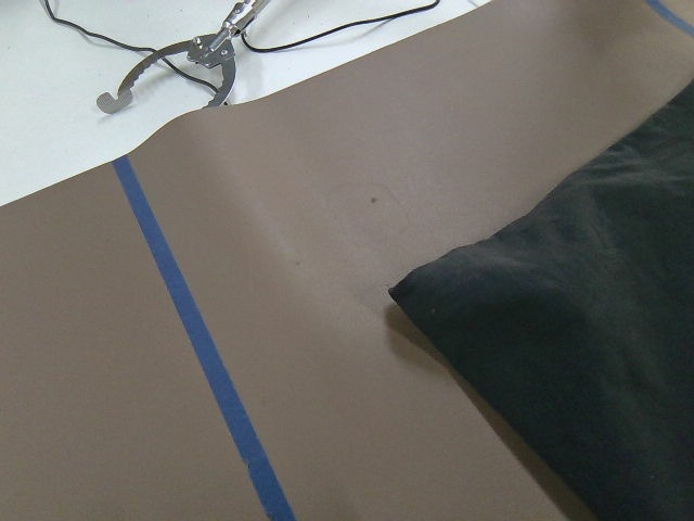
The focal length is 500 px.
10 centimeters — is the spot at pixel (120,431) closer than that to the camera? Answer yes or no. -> no
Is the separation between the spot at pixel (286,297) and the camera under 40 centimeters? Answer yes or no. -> yes
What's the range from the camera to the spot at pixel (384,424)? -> 22.9 centimeters
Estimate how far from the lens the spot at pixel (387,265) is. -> 27.4 centimeters
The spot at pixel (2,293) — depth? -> 27.5 centimeters
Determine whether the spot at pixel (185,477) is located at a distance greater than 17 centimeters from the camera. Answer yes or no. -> yes
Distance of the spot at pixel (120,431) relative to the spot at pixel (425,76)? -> 28.8 centimeters
